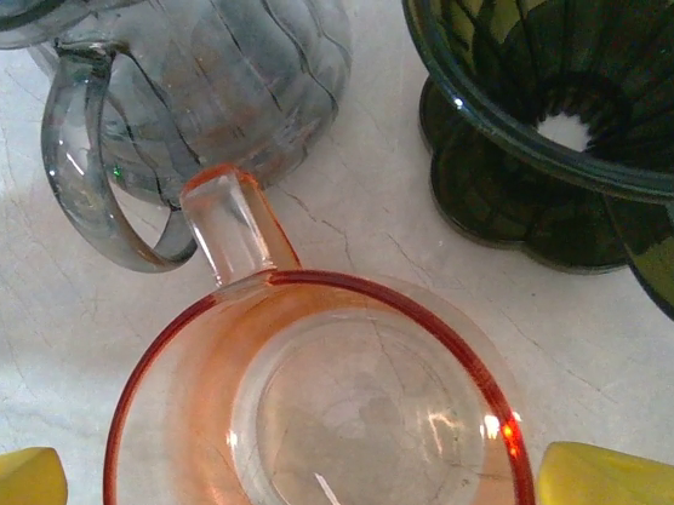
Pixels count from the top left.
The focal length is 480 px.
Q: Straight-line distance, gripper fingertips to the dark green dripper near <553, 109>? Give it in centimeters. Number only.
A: 14.8
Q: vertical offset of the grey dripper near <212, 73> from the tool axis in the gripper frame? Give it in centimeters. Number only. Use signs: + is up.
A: 6.9
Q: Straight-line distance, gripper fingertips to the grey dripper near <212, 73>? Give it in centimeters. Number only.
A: 10.2
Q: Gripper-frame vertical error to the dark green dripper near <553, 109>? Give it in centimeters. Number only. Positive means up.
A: 5.7
